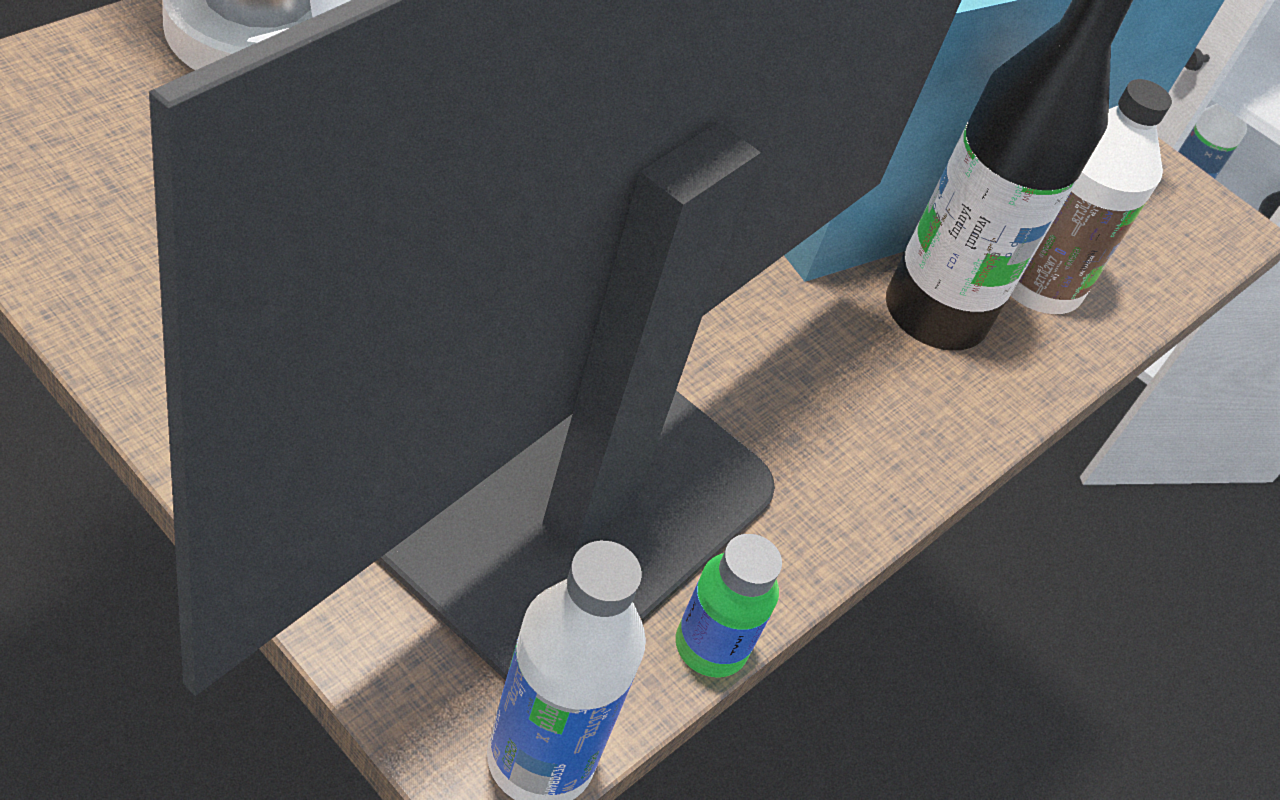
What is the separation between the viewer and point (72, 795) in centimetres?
159.8

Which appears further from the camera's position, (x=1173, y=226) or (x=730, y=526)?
(x=1173, y=226)

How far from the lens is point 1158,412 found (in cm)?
205.8

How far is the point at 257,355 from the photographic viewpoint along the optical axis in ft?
1.630

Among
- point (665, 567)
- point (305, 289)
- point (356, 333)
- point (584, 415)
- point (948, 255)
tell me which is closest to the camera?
point (305, 289)

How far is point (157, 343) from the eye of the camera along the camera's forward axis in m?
0.878

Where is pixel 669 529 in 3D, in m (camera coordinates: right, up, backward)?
(0.017, -0.075, -0.858)

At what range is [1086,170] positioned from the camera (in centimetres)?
96.7

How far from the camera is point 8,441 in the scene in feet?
6.087

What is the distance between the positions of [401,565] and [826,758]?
3.687 feet

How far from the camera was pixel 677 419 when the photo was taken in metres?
0.911

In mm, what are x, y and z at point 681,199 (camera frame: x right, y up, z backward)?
(18, 85, -632)

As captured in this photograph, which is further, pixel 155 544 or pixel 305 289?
pixel 155 544

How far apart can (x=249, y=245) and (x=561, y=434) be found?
1.453 ft

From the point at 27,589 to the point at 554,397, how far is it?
1.226m

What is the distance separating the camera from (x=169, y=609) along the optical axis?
5.767ft

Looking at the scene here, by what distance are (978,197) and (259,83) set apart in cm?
59.7
